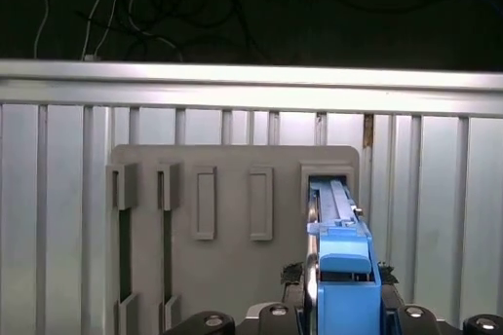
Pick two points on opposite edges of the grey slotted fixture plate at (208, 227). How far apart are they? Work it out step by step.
True size ≈ 14.1 cm
Edges: (232, 146), (232, 315)
Size in pixels = 315 − 146 = 169 px
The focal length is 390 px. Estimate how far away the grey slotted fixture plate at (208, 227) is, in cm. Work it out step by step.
Depth = focal length × true size ÷ size in pixels = 390 × 14.1 ÷ 169 = 32.5 cm
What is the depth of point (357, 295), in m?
0.126
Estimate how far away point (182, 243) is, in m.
0.319
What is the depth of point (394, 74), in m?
0.320
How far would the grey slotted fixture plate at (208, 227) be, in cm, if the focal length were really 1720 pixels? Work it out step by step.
Depth = focal length × true size ÷ size in pixels = 1720 × 14.1 ÷ 169 = 143.5 cm
